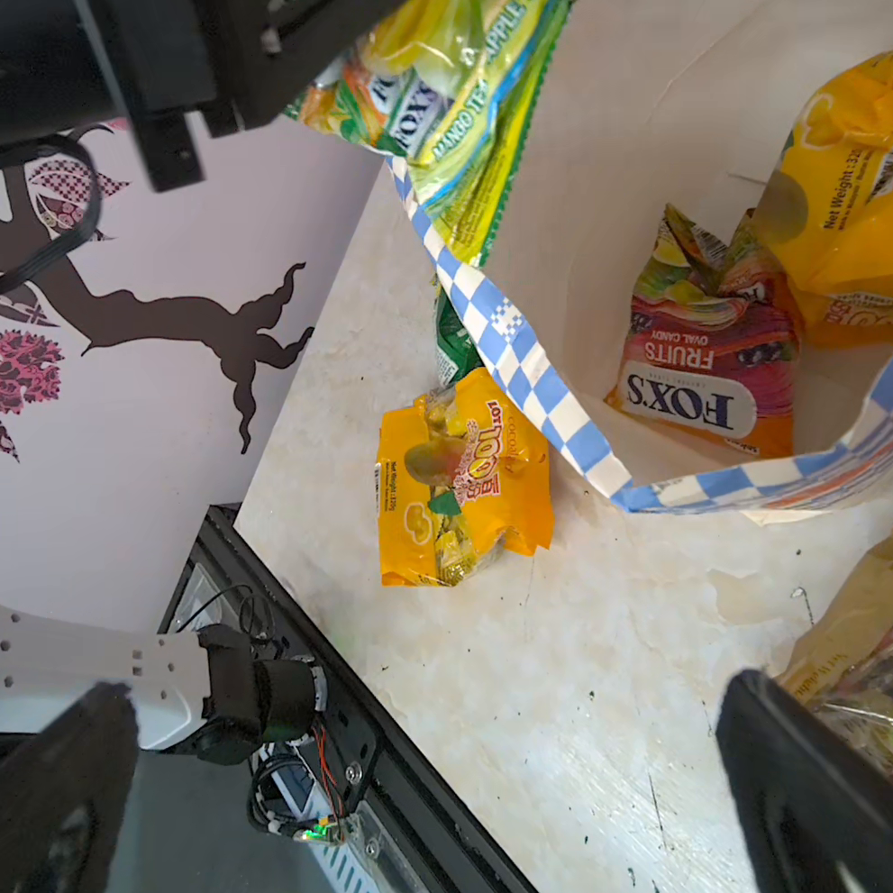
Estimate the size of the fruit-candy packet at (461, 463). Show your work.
Real size ~ 13.8 cm
Endpoints: (456, 383), (469, 573)
Apparent size = sqrt((469 - 456)**2 + (573 - 383)**2) = 190 px
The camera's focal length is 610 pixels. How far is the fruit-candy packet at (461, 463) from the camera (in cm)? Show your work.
Depth = focal length * real size / apparent size = 610 * 13.8 / 190 = 44.3 cm
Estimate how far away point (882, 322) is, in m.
0.32
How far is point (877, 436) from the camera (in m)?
0.17
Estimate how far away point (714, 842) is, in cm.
34.0
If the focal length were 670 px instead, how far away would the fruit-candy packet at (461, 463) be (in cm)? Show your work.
Depth = focal length * real size / apparent size = 670 * 13.8 / 190 = 48.7 cm
